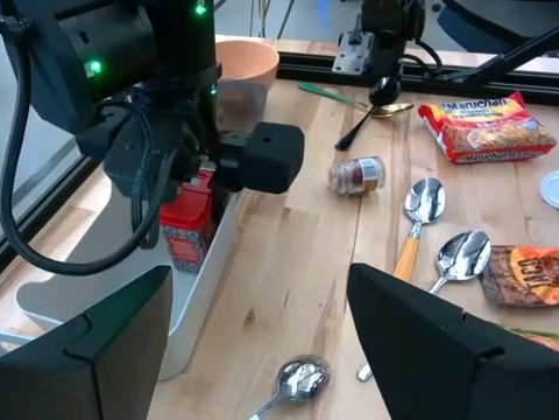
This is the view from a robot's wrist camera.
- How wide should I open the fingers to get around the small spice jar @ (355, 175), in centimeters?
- Close to 4.0 centimeters.
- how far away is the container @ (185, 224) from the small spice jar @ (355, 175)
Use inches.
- Around 8.9 inches.
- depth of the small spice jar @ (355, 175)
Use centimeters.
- That's 44.5 centimeters.
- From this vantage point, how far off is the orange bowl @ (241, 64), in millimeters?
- Roughly 653 millimeters from the viewpoint.
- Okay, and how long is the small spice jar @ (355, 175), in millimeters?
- I'd guess 64 millimeters.
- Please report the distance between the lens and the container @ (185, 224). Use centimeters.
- It's roughly 33.1 centimeters from the lens.
